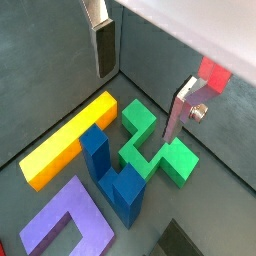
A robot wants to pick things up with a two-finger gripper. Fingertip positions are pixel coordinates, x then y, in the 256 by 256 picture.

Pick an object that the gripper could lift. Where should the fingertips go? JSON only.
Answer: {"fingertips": [[100, 211], [139, 162]]}

